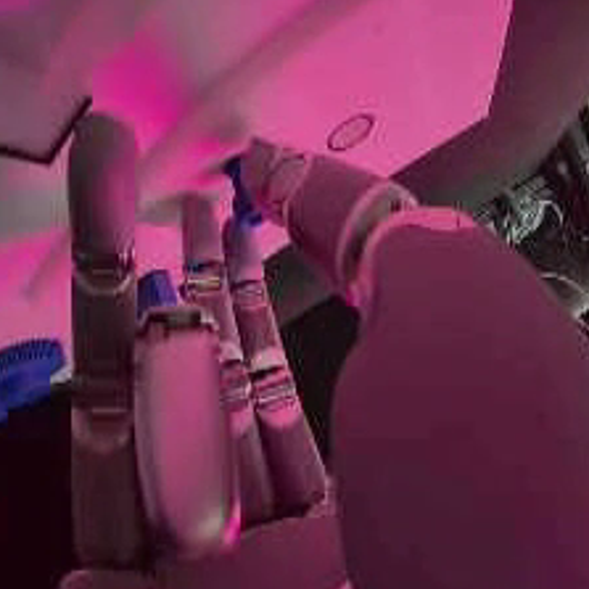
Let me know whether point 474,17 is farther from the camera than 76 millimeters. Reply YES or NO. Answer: YES
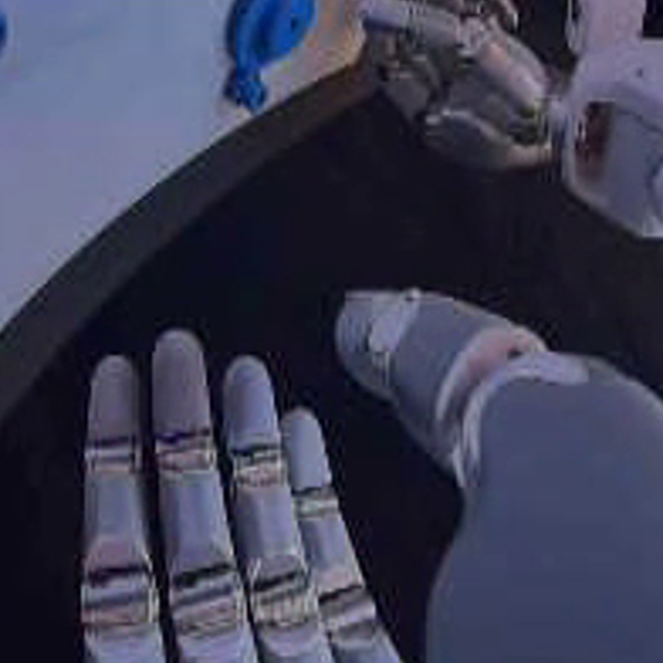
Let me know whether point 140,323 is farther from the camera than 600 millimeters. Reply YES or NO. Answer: NO
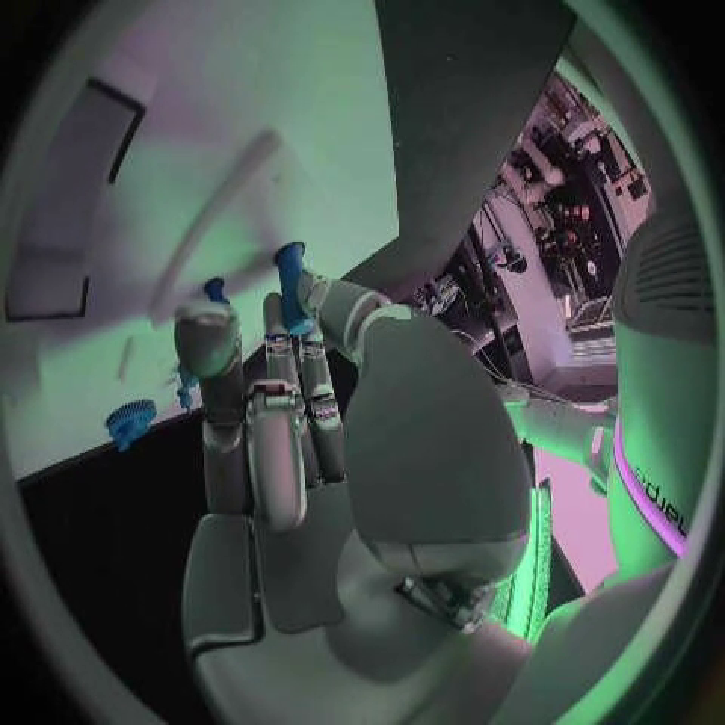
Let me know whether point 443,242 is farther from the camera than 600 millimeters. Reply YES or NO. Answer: NO
